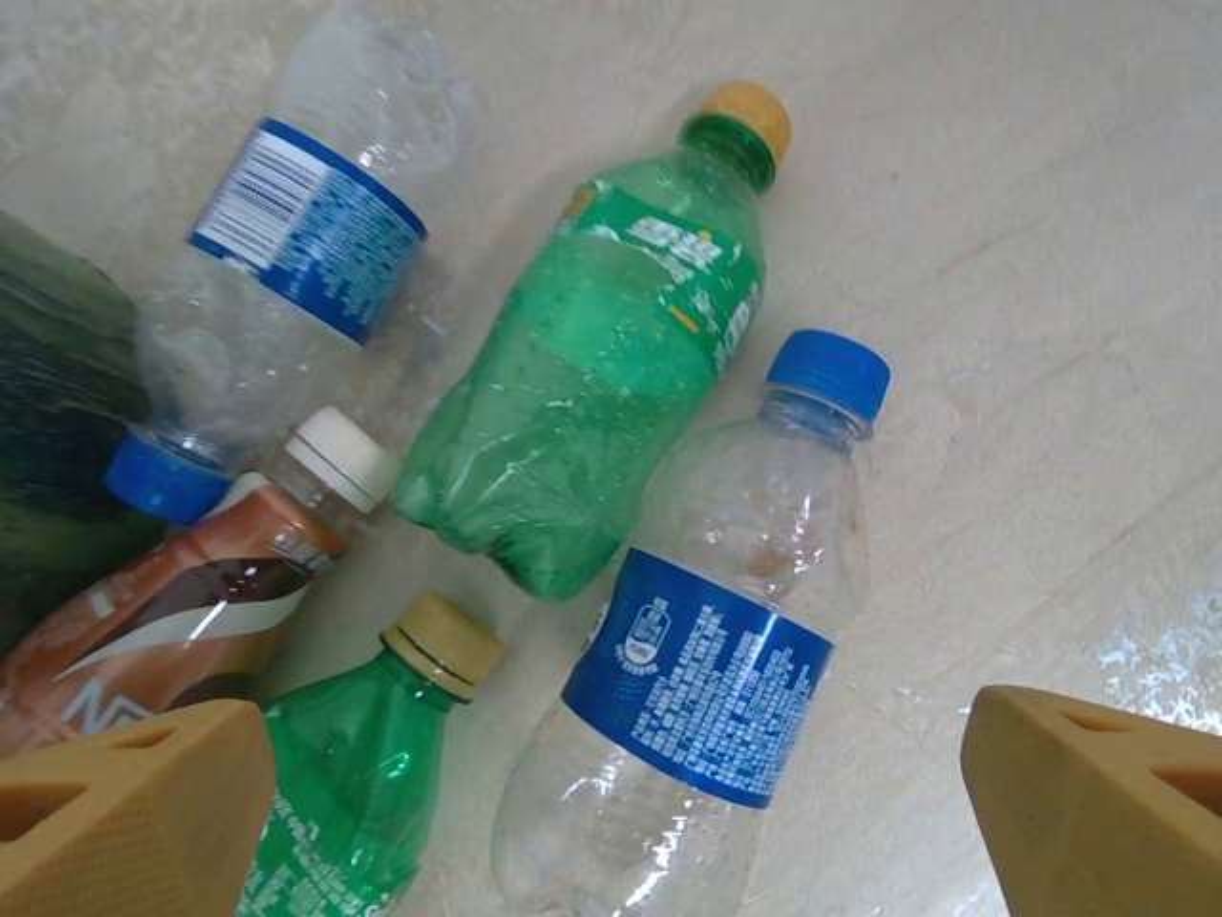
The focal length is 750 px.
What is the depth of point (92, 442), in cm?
21.4
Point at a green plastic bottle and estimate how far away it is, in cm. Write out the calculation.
Position in the image: (592, 363)
Endpoints: (526, 268), (714, 382)
Span in pixels = √((714 − 526)² + (382 − 268)²) = 220 px
Physical span ≈ 5.7 cm
Distance from the camera = focal length × physical span / span in pixels = 750 × 5.7 / 220 = 19.4 cm
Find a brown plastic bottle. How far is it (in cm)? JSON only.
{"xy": [163, 612], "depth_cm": 19.2}
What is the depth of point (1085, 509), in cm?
21.3
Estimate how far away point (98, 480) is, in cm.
21.5
